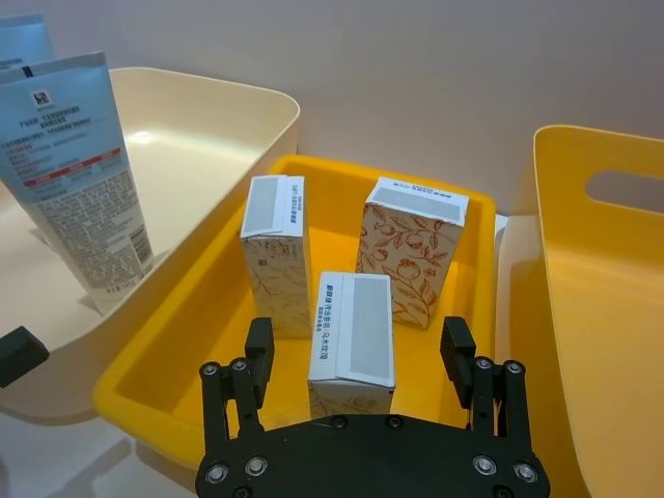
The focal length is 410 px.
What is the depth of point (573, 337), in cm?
31.3
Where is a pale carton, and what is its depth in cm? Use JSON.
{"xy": [275, 254], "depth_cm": 22.9}
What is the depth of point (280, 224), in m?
0.229
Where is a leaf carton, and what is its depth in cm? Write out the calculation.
Pixel: (414, 250)
Opposite edges: (360, 242), (450, 263)
Apparent size = √((450 - 360)² + (263 - 242)²) = 92 px
Real size ≈ 5.8 cm
Distance = focal length · real size / apparent size = 410 · 5.8 / 92 = 25.8 cm
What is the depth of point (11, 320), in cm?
30.0
